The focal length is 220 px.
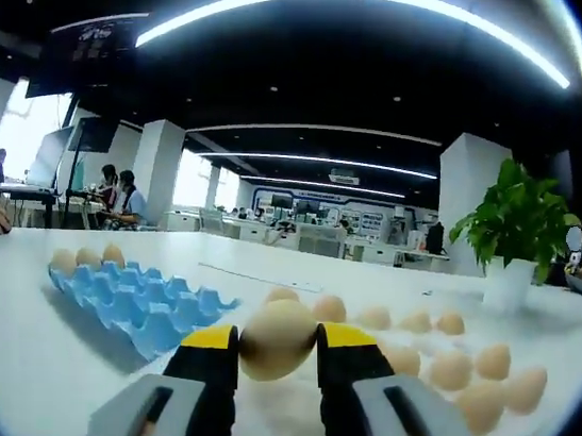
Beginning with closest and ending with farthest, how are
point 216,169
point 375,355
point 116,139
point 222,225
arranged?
1. point 375,355
2. point 222,225
3. point 116,139
4. point 216,169

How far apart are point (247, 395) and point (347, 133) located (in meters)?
4.306

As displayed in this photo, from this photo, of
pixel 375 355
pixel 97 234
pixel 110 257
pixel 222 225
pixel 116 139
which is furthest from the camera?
pixel 116 139

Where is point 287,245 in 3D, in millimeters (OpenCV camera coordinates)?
(-37, 325, 2675)

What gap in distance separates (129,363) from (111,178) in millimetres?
2962

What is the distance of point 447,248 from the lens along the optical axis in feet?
8.797

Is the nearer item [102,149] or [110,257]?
[110,257]

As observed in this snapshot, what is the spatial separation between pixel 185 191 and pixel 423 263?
5096 millimetres

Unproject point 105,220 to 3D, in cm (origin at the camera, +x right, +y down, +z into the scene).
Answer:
(-184.6, 1.9, 168.2)

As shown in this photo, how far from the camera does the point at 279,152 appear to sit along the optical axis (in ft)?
16.944

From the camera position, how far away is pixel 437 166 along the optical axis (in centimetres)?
409.0

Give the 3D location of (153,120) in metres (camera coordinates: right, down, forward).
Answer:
(-2.884, -2.102, 3.793)

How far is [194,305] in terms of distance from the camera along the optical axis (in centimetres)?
19.6

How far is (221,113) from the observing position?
363.4 centimetres

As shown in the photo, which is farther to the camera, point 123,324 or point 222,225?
point 222,225

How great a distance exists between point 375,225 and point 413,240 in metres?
1.886

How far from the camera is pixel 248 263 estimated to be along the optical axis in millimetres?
615

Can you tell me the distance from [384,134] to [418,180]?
6.605 feet

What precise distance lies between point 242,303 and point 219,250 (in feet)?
1.725

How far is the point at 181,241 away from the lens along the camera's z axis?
0.738 meters

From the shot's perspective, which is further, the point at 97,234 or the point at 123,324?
the point at 97,234

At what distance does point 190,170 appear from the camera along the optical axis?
5.057 meters

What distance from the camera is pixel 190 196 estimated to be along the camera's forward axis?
16.747ft
